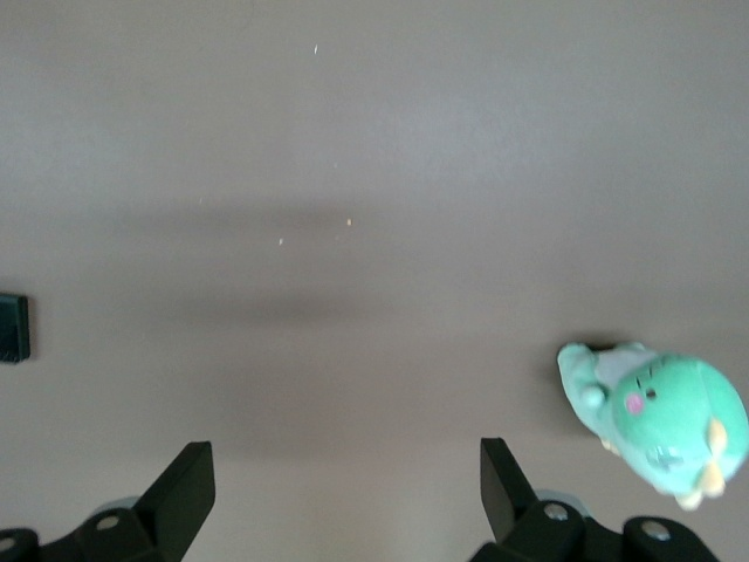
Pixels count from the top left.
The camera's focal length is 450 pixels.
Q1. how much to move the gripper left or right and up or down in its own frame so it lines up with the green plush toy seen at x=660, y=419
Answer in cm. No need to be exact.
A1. Move the gripper 25 centimetres to the right and 8 centimetres down.

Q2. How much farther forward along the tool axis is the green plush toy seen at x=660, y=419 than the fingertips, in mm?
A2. 205 millimetres forward.

